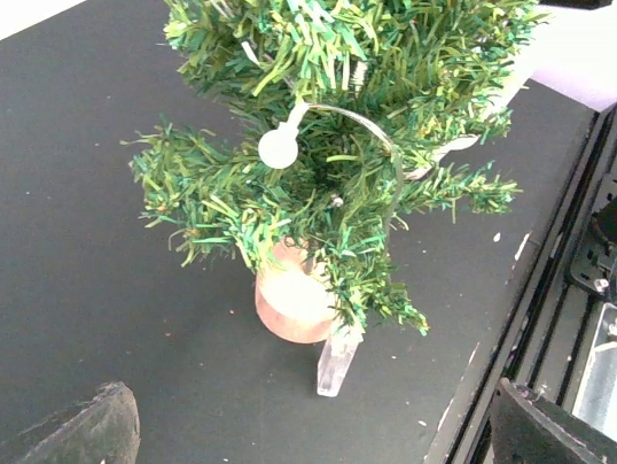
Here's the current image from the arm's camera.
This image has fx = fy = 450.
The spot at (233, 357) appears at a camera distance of 15.8 inches.
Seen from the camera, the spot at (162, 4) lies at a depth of 27.4 inches.
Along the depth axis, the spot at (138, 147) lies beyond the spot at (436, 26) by 12.8 inches.
